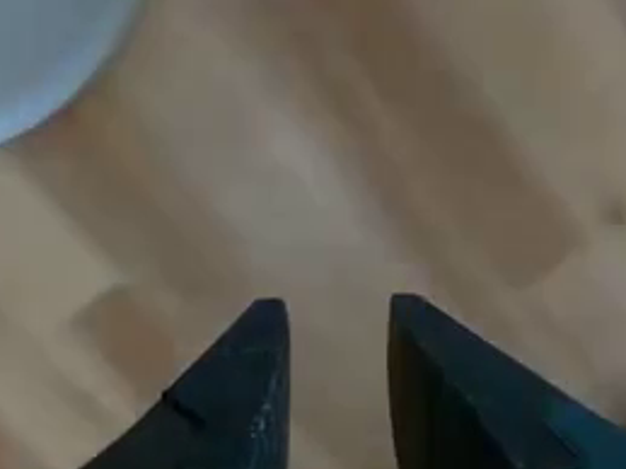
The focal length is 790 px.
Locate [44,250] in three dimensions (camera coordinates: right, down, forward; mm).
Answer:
(-115, 7, 329)

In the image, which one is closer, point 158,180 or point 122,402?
point 158,180

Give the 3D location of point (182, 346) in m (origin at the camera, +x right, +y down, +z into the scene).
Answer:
(-0.058, 0.049, 0.345)

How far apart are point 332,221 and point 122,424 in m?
0.133

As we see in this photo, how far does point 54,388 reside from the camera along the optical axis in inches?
13.66

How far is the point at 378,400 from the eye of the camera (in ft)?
1.170

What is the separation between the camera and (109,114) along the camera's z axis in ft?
1.031

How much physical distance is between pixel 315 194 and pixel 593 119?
4.63 inches

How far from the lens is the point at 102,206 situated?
12.79 inches

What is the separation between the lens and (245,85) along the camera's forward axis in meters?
0.314

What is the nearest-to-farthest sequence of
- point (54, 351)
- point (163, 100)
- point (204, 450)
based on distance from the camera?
point (204, 450), point (163, 100), point (54, 351)

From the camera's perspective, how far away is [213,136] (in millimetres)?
319

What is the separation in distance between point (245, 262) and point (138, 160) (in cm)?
6.2

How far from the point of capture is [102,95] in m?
0.312

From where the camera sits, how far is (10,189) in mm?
321

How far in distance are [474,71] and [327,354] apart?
136mm

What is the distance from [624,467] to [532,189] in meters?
0.279

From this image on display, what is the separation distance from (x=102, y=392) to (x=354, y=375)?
4.42 inches

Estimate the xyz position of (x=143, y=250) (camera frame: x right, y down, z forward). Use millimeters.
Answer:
(-72, 6, 331)

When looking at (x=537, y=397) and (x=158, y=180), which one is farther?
(x=158, y=180)

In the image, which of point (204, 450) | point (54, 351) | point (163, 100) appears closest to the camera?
point (204, 450)

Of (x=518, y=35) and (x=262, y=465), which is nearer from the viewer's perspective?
(x=262, y=465)

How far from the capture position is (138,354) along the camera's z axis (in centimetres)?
34.5
